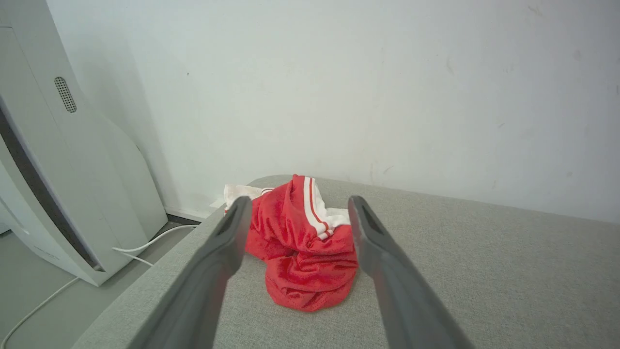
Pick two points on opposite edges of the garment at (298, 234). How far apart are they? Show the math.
Real span ≈ 17.1 cm
Edges: (279, 186), (327, 307)
Span in pixels = √((327 - 279)² + (307 - 186)²) = 130 px
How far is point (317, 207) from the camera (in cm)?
33.6
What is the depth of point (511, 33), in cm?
38.4
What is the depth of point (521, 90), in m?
0.416
